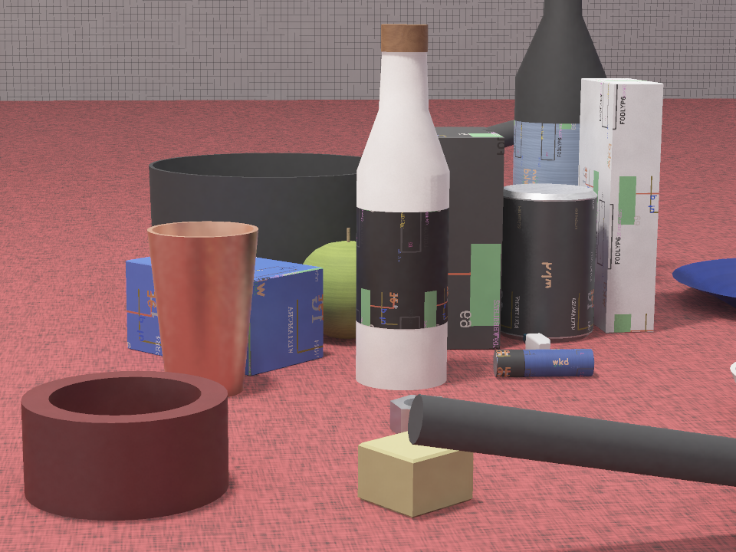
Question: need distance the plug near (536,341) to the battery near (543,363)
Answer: approx. 6.2 cm

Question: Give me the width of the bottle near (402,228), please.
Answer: approx. 5.9 cm

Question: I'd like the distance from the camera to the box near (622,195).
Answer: approx. 110.3 cm

